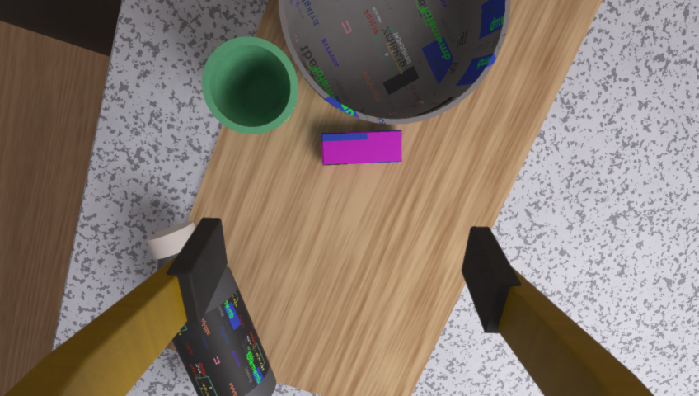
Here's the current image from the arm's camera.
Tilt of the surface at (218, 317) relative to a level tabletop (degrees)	35°
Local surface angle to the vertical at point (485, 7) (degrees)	4°
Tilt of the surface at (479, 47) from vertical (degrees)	4°
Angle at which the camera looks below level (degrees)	78°
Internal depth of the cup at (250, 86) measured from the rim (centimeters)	6 centimeters
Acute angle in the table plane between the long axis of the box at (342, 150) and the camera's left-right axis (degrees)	2°
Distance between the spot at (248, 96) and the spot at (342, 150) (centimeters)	7 centimeters
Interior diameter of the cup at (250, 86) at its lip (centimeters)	4 centimeters
